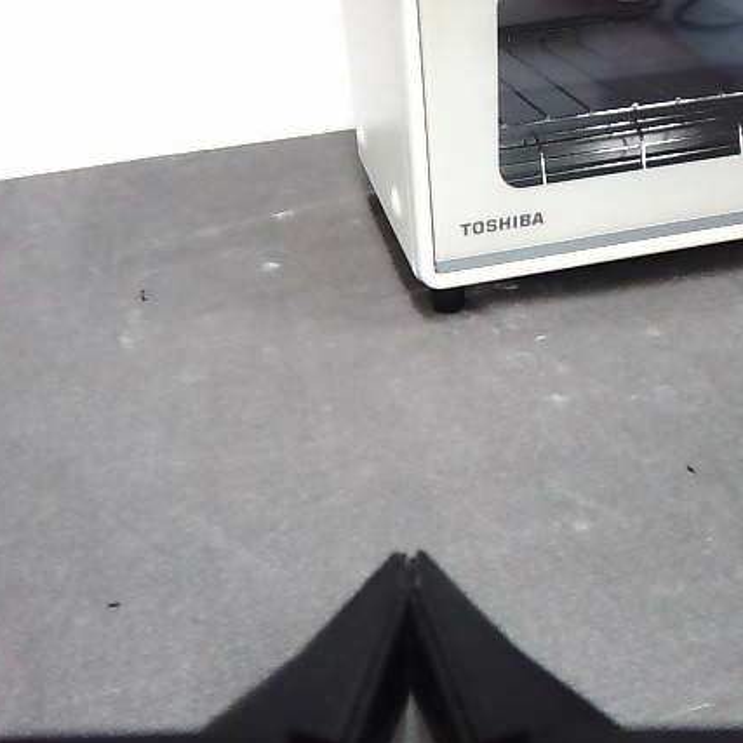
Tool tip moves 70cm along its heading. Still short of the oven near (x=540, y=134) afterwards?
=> No
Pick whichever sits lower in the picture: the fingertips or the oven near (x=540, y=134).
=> In the picture, the fingertips appear lower than the oven near (x=540, y=134).
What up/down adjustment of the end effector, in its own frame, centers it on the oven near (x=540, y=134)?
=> The gripper should go 6.6cm up.
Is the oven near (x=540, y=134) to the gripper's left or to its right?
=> Going by the photo, right.
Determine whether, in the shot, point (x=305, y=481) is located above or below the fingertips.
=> In the shot, point (x=305, y=481) is above the fingertips.
